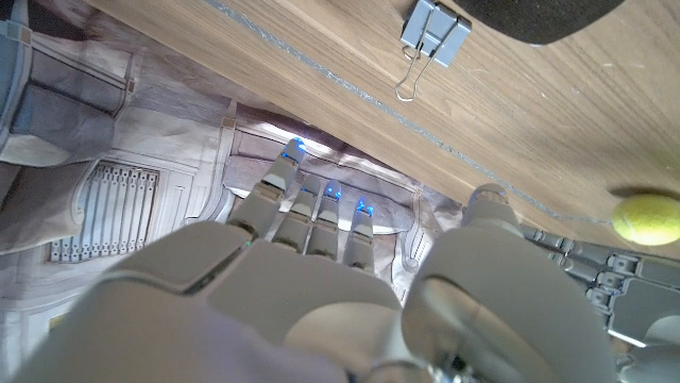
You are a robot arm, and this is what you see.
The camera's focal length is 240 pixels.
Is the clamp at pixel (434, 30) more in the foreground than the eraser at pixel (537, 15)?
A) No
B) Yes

A

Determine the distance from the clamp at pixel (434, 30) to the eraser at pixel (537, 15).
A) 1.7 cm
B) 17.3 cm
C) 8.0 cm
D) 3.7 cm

C

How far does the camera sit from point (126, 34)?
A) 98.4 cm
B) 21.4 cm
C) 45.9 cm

C

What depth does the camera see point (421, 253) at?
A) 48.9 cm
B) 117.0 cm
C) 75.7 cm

C

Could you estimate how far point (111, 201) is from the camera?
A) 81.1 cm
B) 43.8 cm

B

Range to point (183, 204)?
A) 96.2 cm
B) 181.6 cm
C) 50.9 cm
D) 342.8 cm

C

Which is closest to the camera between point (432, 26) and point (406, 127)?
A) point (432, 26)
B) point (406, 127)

A

